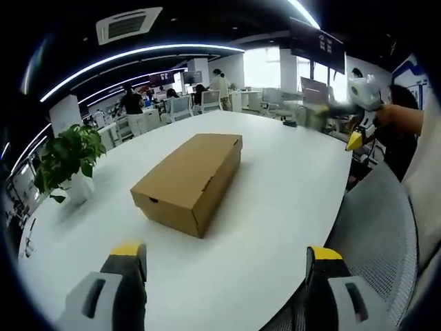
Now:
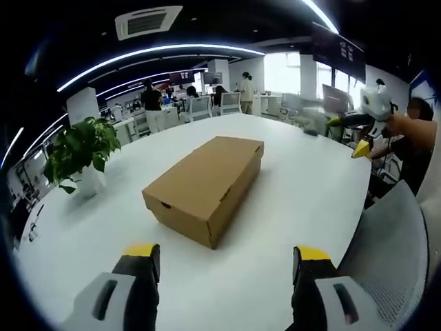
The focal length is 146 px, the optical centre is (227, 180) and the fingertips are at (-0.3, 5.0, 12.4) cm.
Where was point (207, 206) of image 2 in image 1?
[191, 196]
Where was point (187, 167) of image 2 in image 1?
[170, 165]
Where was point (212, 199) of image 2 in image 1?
[195, 190]
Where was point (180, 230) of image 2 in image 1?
[168, 224]
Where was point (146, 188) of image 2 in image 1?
[134, 187]
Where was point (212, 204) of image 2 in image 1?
[195, 194]
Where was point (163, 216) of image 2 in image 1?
[152, 212]
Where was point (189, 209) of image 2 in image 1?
[174, 200]
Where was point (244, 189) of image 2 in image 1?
[226, 182]
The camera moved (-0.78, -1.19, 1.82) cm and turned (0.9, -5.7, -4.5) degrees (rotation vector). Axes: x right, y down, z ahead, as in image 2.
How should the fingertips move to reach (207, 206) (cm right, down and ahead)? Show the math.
Same point in image 1: (191, 196)
Lens distortion: small
Corrected for the turn = (191, 196) rotated by (-0.9, 5.7, 4.5) degrees = (205, 196)
Disparity in y = 196 - 206 = -10 px
Pixels from centre = 196 - 180 = 16 px
Depth = (focal length · move down - pixels from centre · move ahead) / disparity = (146 · (-1.19) - 16 · 1.82) / (-10) = (-173.74 - 29.12) / (-10) = -202.86 / (-10) = 20.3 cm
Right of the camera = (x - centre x) · depth / focal length = (207 - 227) · 20.3 / 146 = -2.8 cm
Down from the camera = (y - centre y) · depth / focal length = (206 - 180) · 20.3 / 146 = 3.6 cm
From the fingertips = (right, down, depth) - fingertips = (-2.8, 3.6, 20.3) - (-0.3, 5.0, 12.4) = (-2.5, -1.4, 7.9) cm
Between the fingers? no
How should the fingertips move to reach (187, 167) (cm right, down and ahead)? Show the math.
Same point in image 1: (170, 165)
Lens distortion: small
Corrected for the turn = (170, 165) rotated by (-0.9, 5.7, 4.5) degrees = (187, 164)
Disparity in y = 164 - 167 = -3 px, too small to triangulate
Estimated depth ≈ 30.1 cm
Right of the camera ≈ -8.6 cm
Down from the camera ≈ -2.6 cm
From the fingertips = (right, down, depth) - fingertips = (-8.6, -2.6, 30.1) - (-0.3, 5.0, 12.4) = (-8.3, -7.6, 17.7) cm
Between the fingers? no
